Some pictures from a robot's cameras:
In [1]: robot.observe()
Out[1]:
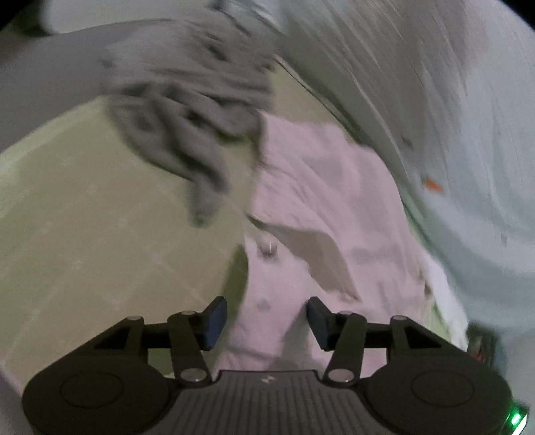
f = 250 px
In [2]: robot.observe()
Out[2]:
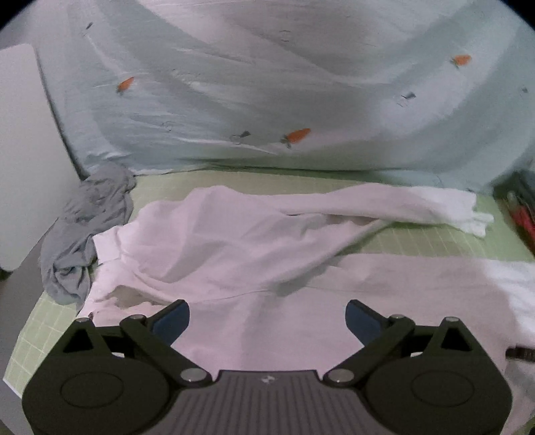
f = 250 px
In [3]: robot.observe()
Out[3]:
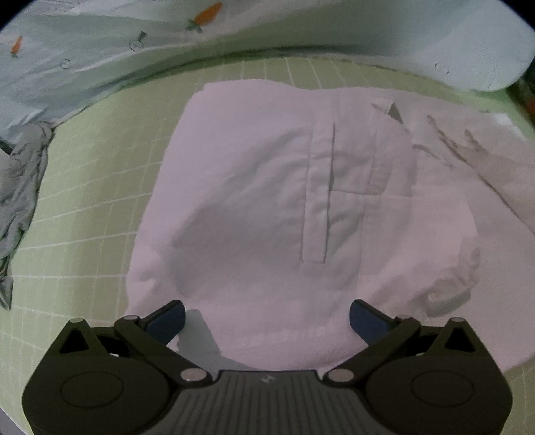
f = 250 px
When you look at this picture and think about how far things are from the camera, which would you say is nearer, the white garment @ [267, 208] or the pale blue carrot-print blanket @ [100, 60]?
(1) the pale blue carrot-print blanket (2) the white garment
(2) the white garment
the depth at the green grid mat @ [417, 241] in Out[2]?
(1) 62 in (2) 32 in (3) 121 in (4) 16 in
(4) 16 in
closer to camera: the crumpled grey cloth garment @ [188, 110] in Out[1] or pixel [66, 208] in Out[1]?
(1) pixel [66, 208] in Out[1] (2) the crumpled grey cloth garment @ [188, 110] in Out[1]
(1) pixel [66, 208] in Out[1]
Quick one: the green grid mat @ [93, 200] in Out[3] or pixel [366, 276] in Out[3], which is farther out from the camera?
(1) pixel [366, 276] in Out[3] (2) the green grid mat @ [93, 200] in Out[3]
(2) the green grid mat @ [93, 200] in Out[3]
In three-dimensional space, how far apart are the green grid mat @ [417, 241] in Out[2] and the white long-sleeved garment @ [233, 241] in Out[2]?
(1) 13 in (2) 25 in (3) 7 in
(1) 13 in
